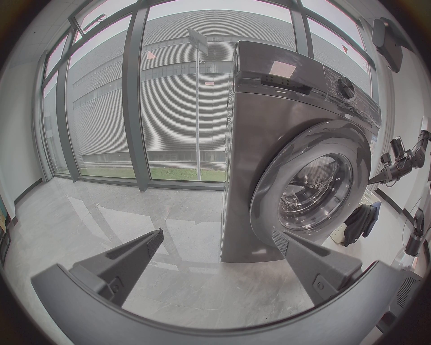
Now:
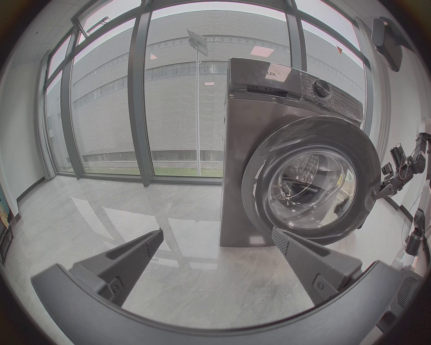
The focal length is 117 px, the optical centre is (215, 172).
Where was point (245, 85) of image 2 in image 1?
[259, 75]
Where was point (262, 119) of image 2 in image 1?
[279, 122]
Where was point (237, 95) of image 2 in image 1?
[246, 88]
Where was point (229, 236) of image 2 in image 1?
[231, 250]
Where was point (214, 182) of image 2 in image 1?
[214, 188]
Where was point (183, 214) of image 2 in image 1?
[182, 224]
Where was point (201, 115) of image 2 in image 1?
[201, 115]
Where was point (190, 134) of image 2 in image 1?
[188, 136]
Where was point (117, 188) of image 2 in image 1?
[113, 192]
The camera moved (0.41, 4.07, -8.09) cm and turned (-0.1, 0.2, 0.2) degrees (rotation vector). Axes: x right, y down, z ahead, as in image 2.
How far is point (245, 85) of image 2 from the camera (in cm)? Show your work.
Same point in image 1: (259, 75)
Lens distortion: too large to triangulate
Estimated depth: about 26.2 cm
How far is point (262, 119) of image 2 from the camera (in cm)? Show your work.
Same point in image 1: (279, 122)
Lens distortion: too large to triangulate
Estimated depth: about 30.5 cm
